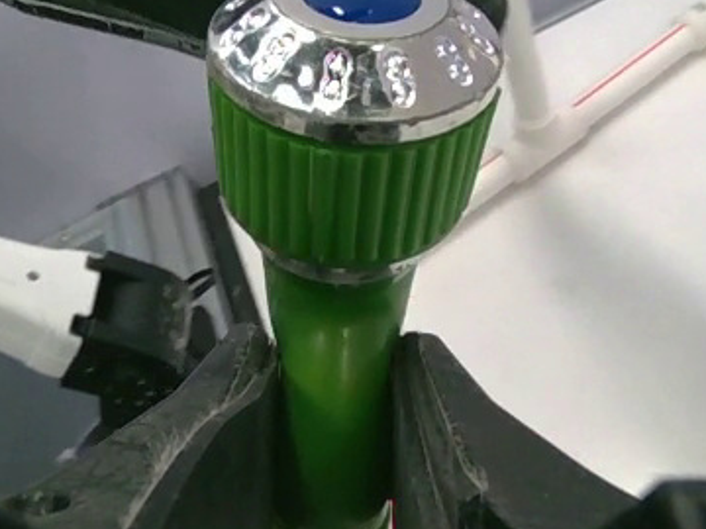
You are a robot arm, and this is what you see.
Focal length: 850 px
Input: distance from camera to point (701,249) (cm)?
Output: approx. 56.4 cm
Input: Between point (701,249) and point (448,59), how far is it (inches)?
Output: approx. 20.4 in
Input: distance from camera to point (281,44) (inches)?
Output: approx. 3.7 in
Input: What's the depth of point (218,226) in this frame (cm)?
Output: approx. 75.4 cm
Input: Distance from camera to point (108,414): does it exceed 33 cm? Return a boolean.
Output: true
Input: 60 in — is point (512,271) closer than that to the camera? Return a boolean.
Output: true
